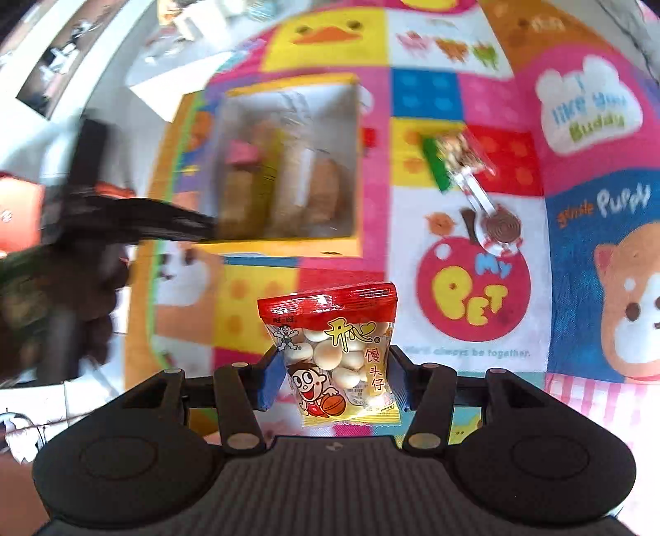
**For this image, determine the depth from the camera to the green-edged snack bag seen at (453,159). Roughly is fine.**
0.30 m

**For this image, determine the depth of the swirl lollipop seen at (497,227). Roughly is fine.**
0.30 m

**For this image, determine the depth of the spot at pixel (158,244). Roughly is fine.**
0.37 m

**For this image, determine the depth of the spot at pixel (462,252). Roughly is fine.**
0.31 m

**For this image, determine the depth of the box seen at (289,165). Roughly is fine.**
0.29 m

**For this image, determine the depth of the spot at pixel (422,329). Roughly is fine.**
0.31 m

